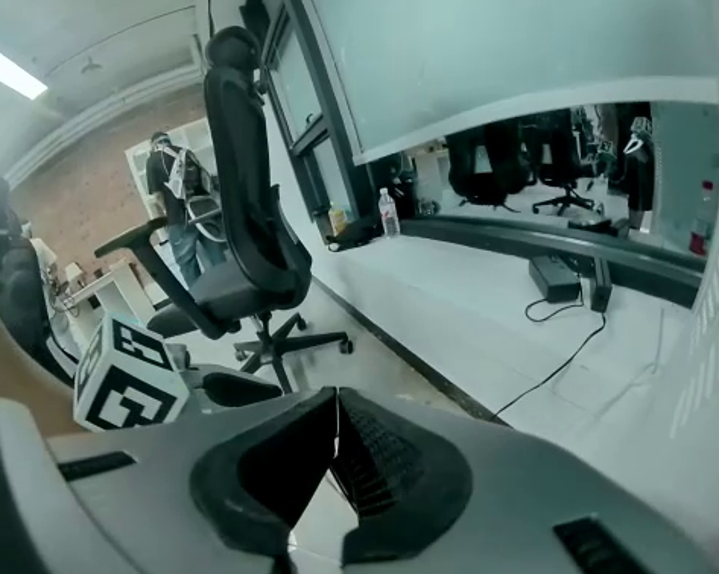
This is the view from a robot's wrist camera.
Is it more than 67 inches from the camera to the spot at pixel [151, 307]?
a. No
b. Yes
b. Yes
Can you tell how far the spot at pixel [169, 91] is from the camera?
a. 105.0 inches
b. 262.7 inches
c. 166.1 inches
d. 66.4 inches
d. 66.4 inches
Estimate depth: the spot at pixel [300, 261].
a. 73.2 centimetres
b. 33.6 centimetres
a. 73.2 centimetres
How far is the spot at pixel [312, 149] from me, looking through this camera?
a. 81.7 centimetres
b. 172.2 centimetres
b. 172.2 centimetres
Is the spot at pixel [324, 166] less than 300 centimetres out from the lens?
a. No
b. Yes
b. Yes
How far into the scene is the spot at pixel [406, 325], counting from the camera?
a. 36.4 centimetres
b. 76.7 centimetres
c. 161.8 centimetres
b. 76.7 centimetres
